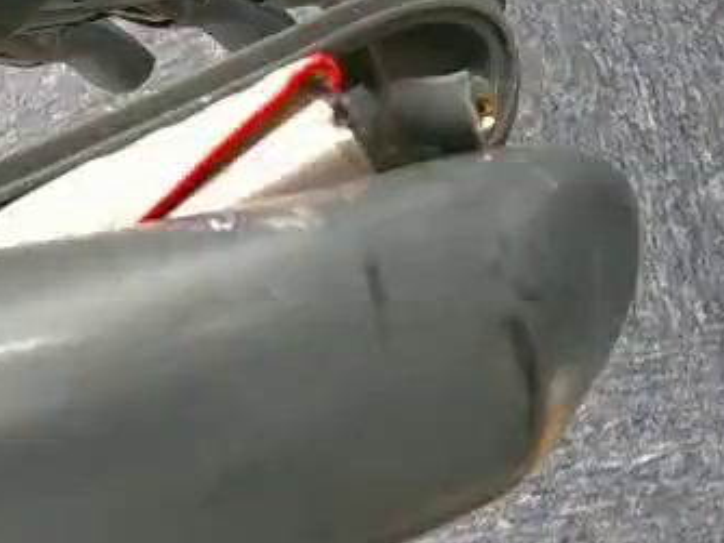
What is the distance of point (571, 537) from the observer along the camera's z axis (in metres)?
0.676

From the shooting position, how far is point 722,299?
0.693 m

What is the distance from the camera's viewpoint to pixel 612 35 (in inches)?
32.34

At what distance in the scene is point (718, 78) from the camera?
29.95 inches

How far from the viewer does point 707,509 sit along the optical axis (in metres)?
0.643

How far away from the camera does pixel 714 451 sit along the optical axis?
655mm

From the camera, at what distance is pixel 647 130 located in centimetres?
77.3

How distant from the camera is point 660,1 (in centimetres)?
81.4

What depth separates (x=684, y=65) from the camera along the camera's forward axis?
779 millimetres
